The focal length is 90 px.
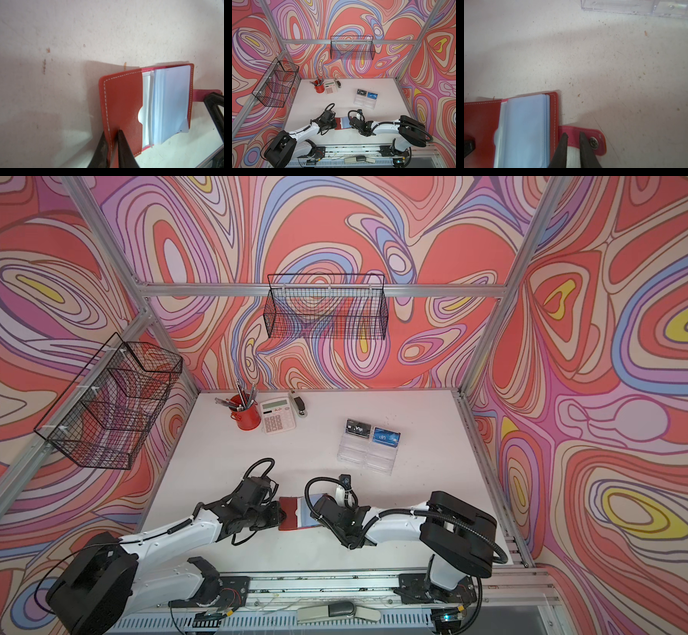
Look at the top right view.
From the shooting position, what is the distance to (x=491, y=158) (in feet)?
0.410

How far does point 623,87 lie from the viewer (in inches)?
4.54

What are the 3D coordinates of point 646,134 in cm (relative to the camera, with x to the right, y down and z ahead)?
(7.3, 4.9, 10.1)

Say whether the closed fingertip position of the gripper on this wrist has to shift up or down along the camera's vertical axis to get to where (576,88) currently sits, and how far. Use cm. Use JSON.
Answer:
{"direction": "up", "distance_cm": 4.5}

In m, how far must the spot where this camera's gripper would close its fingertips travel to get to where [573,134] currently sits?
0.020

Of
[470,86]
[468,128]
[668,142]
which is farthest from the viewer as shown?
[470,86]

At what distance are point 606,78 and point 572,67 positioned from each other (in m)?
0.049

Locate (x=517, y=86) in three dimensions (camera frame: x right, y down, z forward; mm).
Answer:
(-93, 3, 147)

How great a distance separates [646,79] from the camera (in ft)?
0.368

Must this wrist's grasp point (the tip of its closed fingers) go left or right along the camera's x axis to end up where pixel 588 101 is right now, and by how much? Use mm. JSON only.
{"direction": "right", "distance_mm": 20}

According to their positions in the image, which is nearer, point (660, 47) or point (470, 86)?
point (660, 47)

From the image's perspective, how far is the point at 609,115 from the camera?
11.2cm

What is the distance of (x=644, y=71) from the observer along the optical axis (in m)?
0.114

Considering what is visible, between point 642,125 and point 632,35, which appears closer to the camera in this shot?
point 642,125

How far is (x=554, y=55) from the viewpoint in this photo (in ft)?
0.476

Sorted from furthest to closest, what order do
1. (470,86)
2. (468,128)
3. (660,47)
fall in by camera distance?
(470,86), (468,128), (660,47)

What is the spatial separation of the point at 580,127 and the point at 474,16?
0.345 meters

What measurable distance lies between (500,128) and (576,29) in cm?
17.8

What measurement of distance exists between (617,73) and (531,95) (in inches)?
4.68

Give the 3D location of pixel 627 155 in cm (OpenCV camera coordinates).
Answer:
(5.3, 6.9, 10.0)

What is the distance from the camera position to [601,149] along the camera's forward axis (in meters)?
0.104

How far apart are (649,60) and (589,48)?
74 mm

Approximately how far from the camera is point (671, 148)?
95 mm

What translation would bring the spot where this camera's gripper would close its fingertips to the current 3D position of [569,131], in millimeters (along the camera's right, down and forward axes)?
(-3, 4, 20)

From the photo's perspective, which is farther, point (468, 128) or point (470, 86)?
point (470, 86)

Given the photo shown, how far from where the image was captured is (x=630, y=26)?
0.130m

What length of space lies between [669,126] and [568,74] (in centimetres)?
12.2
